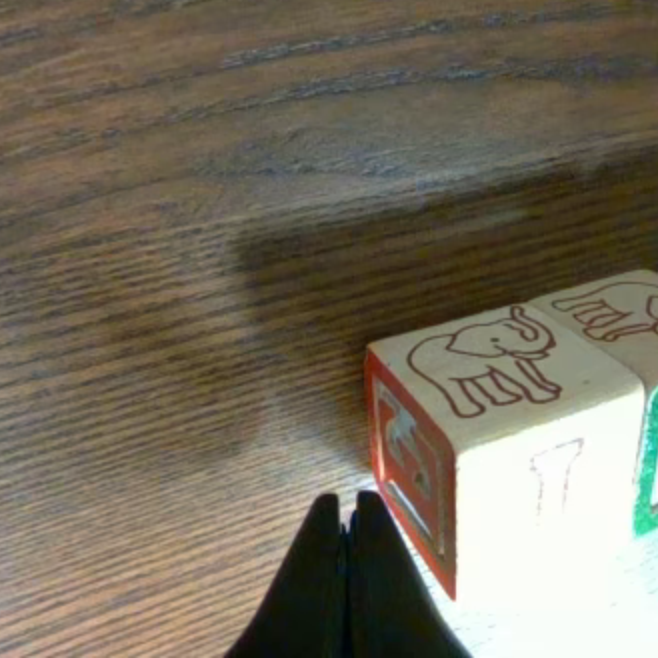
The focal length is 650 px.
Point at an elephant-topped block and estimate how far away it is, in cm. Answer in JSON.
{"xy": [515, 437], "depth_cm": 8.3}
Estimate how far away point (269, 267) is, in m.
0.095
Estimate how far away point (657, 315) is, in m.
0.107
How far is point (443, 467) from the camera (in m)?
0.085
